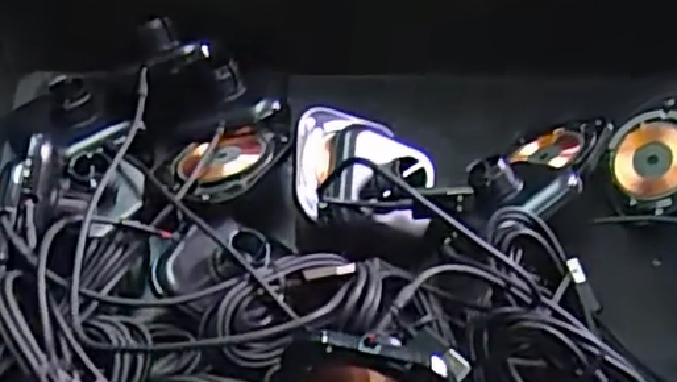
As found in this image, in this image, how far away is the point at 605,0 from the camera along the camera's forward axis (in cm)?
44.0

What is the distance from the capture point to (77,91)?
0.410 m

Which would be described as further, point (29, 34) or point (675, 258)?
point (29, 34)

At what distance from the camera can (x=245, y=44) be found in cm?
44.9

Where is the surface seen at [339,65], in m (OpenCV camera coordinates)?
(0.000, -0.071, 0.467)

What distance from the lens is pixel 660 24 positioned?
0.452m

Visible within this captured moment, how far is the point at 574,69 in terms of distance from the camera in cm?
47.9

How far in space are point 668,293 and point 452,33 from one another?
0.180 m

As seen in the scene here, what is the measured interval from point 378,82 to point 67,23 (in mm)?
171

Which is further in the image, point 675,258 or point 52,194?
point 675,258

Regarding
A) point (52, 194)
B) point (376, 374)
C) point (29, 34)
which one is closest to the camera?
point (376, 374)

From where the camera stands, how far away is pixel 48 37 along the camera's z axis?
448mm

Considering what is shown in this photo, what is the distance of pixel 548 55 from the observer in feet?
1.549

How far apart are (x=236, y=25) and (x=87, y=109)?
0.291 feet

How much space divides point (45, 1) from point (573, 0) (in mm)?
275

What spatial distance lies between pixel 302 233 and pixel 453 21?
0.507ft

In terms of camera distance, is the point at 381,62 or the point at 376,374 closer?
the point at 376,374

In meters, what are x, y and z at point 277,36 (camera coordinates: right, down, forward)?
(-0.033, -0.083, 0.447)

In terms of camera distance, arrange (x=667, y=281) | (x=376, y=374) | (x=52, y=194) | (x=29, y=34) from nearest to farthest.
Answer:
1. (x=376, y=374)
2. (x=52, y=194)
3. (x=667, y=281)
4. (x=29, y=34)

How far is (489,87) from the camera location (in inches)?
19.32

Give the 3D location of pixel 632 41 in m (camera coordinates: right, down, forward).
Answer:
(0.165, -0.084, 0.461)

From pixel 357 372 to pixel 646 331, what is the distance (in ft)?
0.601

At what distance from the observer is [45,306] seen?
0.983ft
